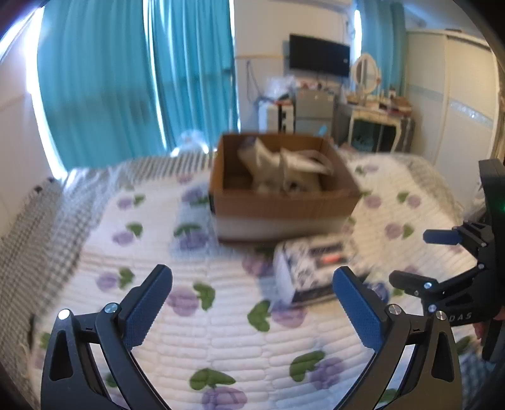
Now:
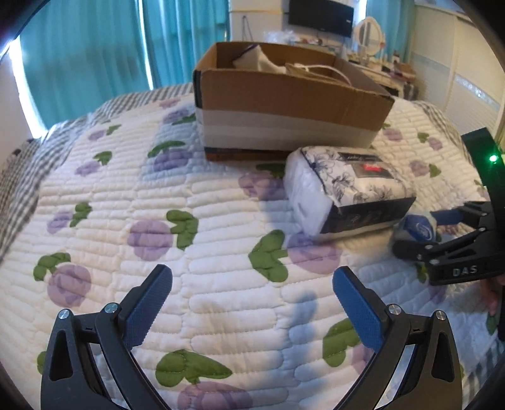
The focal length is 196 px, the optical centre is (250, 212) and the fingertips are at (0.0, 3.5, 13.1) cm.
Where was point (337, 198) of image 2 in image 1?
[301, 284]
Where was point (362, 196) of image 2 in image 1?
[318, 282]
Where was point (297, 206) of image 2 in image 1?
[278, 285]
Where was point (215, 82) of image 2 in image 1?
[223, 203]
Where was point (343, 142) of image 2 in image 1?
[318, 230]
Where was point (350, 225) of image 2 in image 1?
[312, 296]
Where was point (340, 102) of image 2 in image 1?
[313, 206]
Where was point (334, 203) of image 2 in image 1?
[297, 289]
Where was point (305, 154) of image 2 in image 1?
[285, 251]
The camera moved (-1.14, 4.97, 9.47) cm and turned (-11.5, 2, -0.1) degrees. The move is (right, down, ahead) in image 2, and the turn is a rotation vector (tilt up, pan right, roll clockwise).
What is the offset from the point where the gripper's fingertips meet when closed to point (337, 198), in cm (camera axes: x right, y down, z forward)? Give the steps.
In image 1: (301, 284)
Lens distortion: small
With the camera's turn undone = (301, 284) rotated by (11.5, -2, 0.1) degrees = (291, 242)
Parallax in x = 291 - 337 = -46 px
Pixels from centre = 291 - 250 = 41 px
Depth = (focal length * move right - pixels from centre * move ahead) / parallax = (196 * (-1.14) - 41 * 9.47) / (-46) = (-223.44 - 388.27) / (-46) = -611.71 / (-46) = 13.3 cm
Right of the camera: about 6.4 cm
Down from the camera: about -1.1 cm
From the fingertips = (right, down, depth) - fingertips = (6.4, -1.1, 13.3) - (0.0, 3.5, 13.1) = (6.4, -4.6, 0.2) cm
Would closing now pinch that exact spot? no
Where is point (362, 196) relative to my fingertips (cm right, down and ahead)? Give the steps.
In image 1: (318, 282)
Lens distortion: too large to triangulate
Depth by eye: about 12.6 cm
Right of the camera: about 8.2 cm
Down from the camera: about -1.2 cm
From the fingertips = (right, down, depth) - fingertips = (8.2, -1.2, 12.6) - (0.0, 3.5, 13.1) = (8.2, -4.7, -0.5) cm
Would closing now pinch that exact spot? no
